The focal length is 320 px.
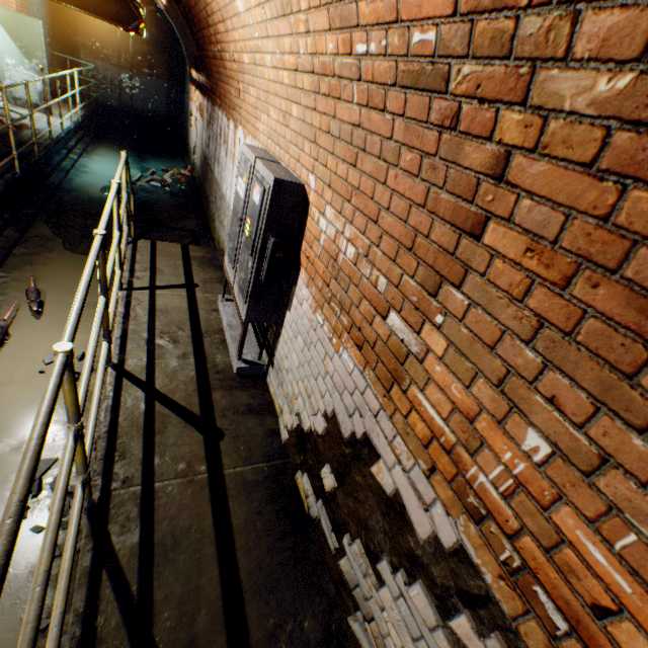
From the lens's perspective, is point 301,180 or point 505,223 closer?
point 505,223

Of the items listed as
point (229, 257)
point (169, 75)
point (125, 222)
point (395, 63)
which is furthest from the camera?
point (169, 75)

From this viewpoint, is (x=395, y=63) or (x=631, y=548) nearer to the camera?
(x=631, y=548)

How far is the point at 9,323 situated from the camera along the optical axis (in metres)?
4.19

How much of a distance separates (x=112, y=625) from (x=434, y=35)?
2.89m

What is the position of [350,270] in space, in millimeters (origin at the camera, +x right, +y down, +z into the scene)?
(157, -310, 1892)

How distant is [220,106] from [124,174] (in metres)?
2.58

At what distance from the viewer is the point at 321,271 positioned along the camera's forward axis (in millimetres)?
2246

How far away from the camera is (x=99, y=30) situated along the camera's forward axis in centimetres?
1320

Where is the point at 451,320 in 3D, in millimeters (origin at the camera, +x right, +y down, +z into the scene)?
(479, -13, 1221)

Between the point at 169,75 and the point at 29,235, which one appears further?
the point at 169,75

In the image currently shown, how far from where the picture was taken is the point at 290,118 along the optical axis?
256 centimetres

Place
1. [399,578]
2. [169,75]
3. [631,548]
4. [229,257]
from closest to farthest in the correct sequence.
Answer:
[631,548] → [399,578] → [229,257] → [169,75]

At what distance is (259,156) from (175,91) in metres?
16.6

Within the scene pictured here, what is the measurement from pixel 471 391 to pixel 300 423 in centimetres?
168

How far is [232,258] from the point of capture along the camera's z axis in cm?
343

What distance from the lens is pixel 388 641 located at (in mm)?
1597

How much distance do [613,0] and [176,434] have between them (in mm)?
3008

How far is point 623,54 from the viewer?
0.62 metres

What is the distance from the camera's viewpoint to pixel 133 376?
291 centimetres

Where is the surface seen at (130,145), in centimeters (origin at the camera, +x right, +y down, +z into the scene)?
(-783, -721, 1308)

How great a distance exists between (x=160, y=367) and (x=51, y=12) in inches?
671

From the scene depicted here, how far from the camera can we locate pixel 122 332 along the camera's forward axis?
3295mm
